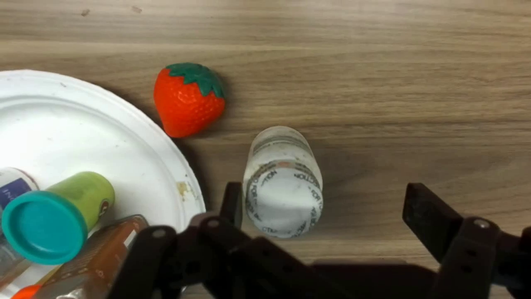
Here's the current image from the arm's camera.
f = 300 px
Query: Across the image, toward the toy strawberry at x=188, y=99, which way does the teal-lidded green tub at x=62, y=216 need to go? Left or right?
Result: Right
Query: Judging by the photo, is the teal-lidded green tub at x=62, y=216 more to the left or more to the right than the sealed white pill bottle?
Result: Left
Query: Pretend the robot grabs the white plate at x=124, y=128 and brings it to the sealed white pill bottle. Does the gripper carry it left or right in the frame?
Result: Right
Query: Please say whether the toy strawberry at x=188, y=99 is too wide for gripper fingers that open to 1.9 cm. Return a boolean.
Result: True
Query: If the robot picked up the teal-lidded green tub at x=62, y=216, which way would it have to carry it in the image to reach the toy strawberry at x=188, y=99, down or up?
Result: Up
